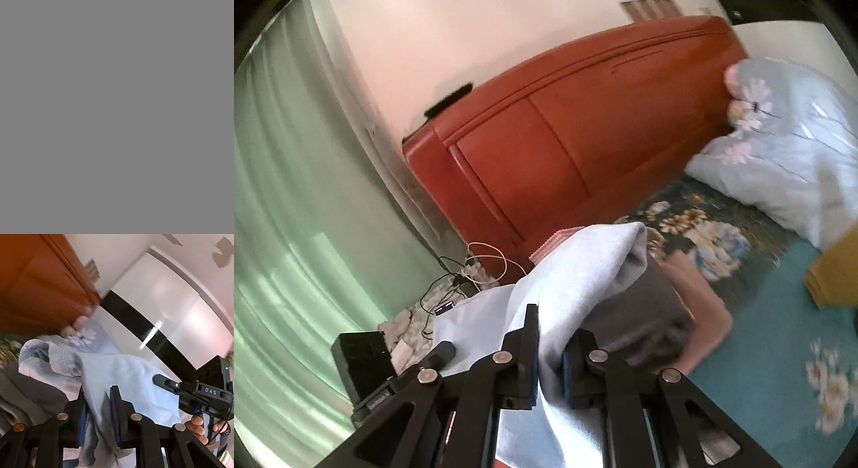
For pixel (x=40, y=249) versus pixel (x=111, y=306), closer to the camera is pixel (x=40, y=249).
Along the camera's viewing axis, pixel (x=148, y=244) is 5.9 feet out.
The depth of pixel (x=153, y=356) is 6.6 feet.
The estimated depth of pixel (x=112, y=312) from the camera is 6.6 feet.
